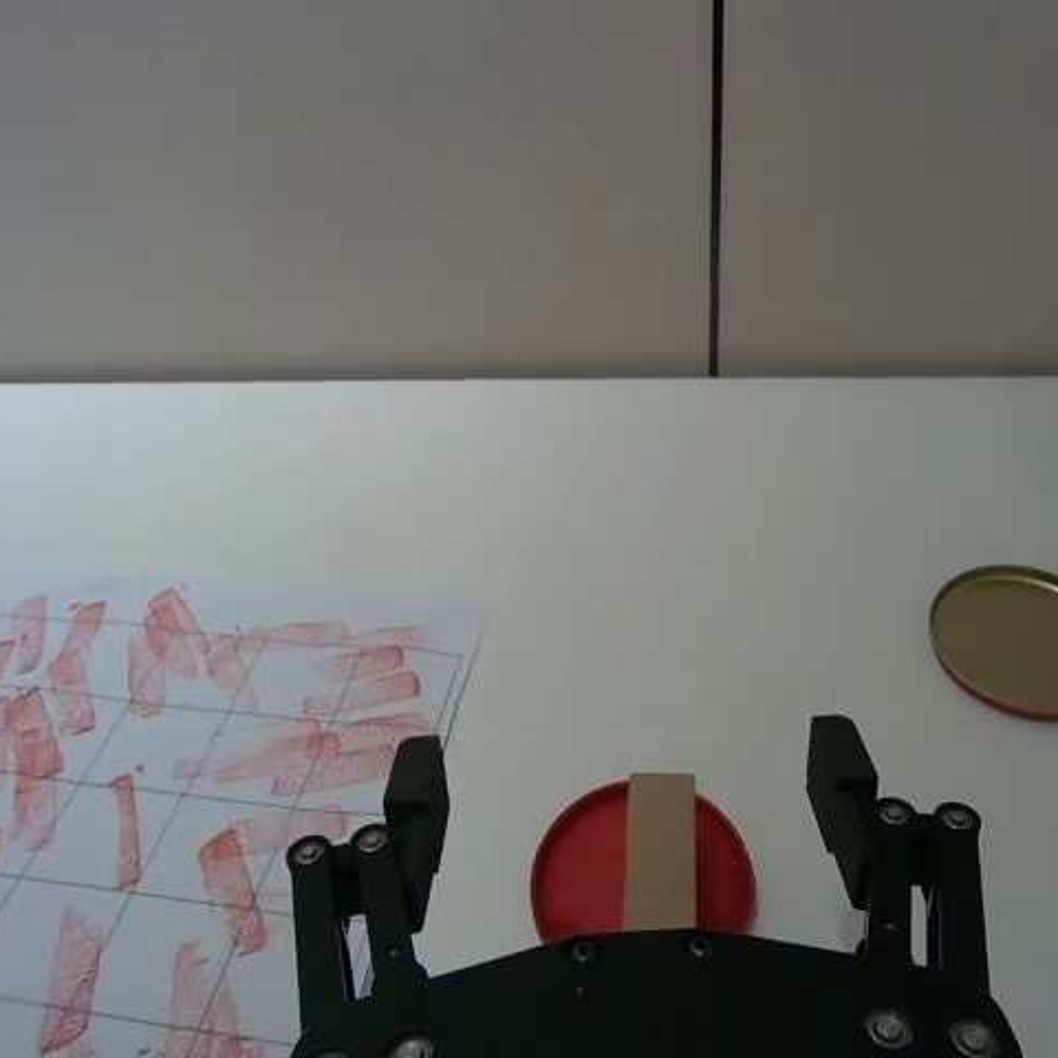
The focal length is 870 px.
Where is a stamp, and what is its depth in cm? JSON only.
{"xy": [662, 849], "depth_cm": 21.9}
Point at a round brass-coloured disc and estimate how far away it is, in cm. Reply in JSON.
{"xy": [1030, 640], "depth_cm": 30.6}
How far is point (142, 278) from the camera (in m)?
0.42
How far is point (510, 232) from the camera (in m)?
0.39
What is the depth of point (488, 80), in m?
0.35
